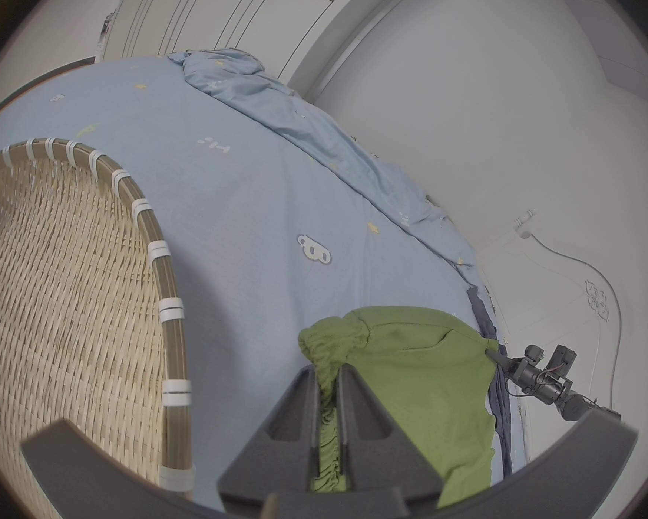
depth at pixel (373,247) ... 0.344 m
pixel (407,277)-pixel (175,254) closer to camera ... pixel (175,254)
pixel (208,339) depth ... 0.121 m
